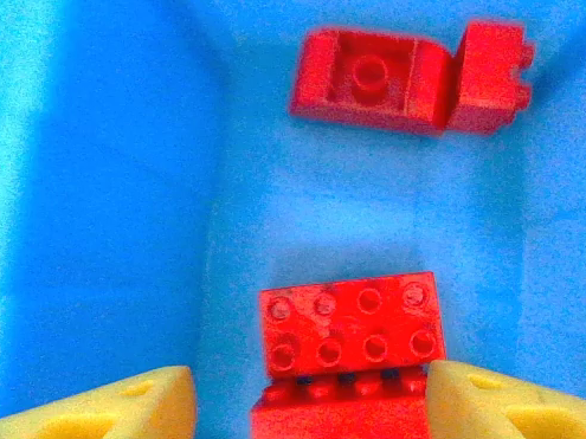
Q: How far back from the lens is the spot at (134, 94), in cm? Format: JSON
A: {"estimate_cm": 12.7}
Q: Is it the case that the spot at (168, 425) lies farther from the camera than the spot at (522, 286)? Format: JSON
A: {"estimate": false}
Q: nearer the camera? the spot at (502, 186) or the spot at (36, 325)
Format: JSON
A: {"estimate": "spot at (36, 325)"}
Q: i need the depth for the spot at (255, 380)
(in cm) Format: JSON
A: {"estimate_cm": 18.6}
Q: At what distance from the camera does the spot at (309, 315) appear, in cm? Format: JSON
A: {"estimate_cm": 16.5}
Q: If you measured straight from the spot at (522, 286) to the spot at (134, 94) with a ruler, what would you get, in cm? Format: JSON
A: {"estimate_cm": 15.2}
